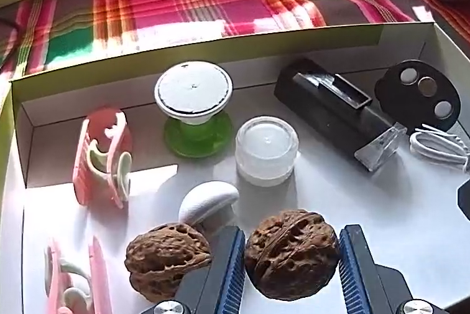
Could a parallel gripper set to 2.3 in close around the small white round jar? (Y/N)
Y
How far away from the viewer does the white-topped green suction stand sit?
Approximately 6.0 in.
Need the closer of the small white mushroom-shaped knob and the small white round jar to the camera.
Should be the small white mushroom-shaped knob.
